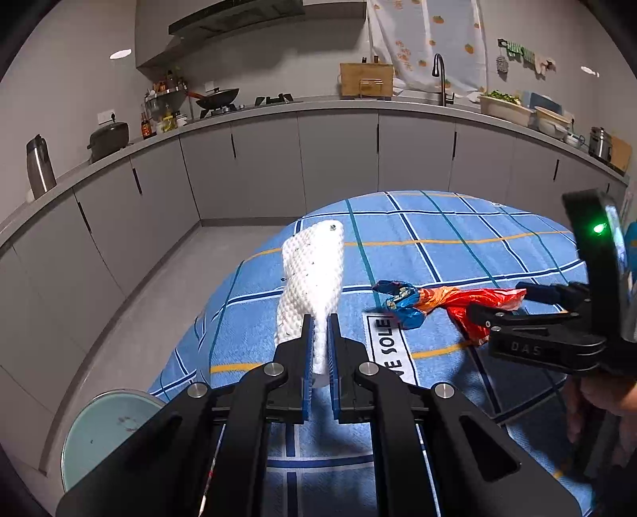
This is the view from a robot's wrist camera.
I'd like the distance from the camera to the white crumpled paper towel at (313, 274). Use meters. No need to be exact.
0.14 meters

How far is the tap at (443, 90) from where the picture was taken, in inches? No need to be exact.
48 inches

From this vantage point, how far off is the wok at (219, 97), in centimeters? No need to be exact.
127 centimeters

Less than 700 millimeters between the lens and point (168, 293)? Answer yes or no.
No

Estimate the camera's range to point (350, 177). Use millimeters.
1319 millimeters

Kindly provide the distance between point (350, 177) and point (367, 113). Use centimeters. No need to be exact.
38 centimeters

